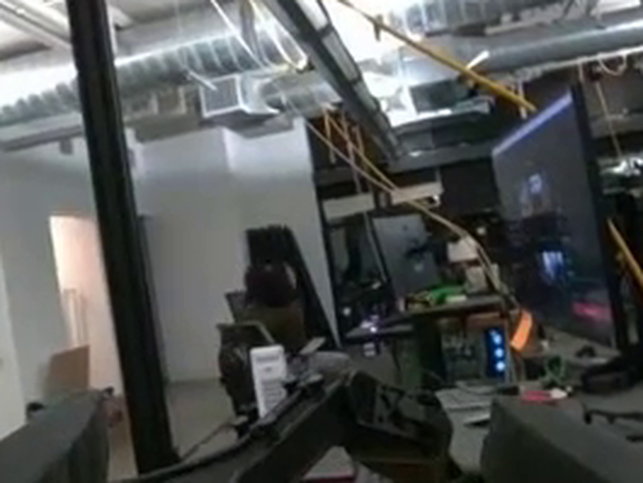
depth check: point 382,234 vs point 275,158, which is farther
Point 275,158.
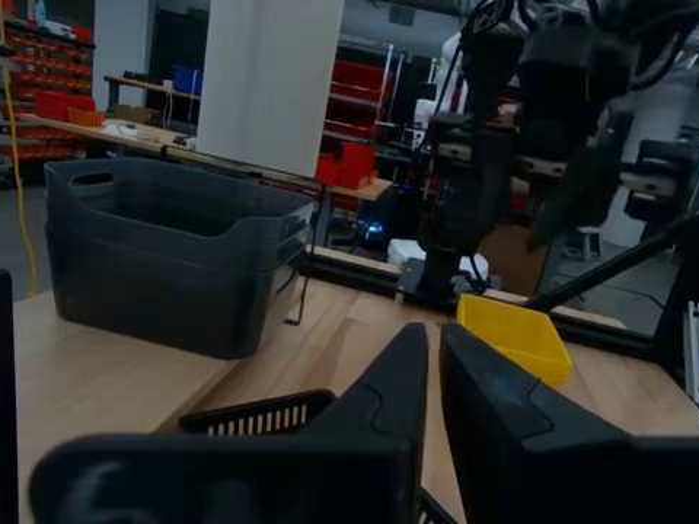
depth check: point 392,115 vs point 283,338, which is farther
Point 392,115.
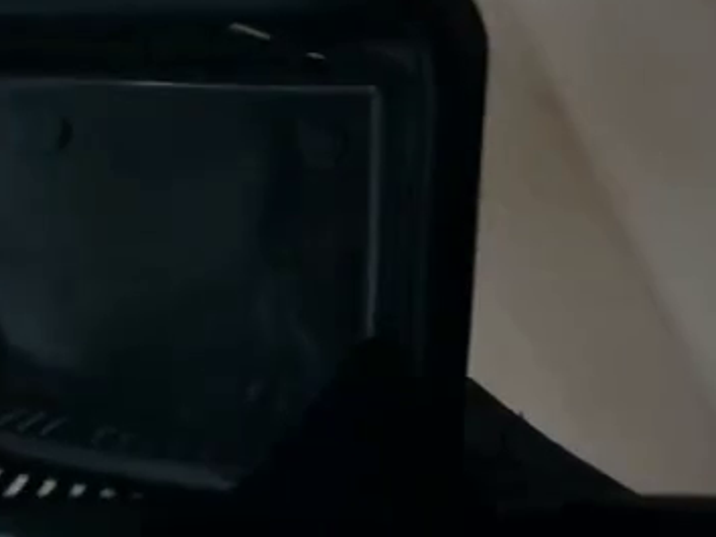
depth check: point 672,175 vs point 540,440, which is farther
Point 672,175.
